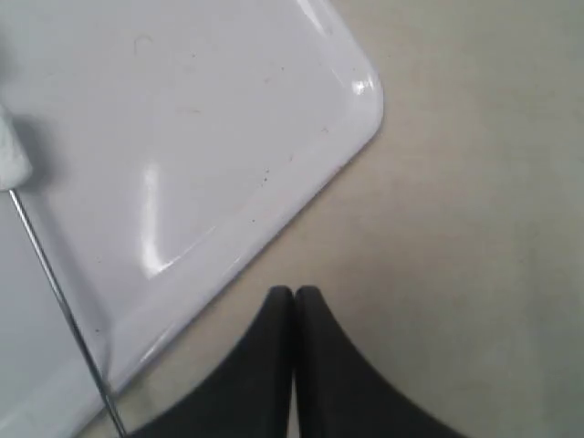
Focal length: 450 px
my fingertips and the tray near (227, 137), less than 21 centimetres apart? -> Yes
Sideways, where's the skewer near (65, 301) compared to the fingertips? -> Left: 8.2 centimetres
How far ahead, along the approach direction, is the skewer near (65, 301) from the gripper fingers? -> ~3.8 centimetres
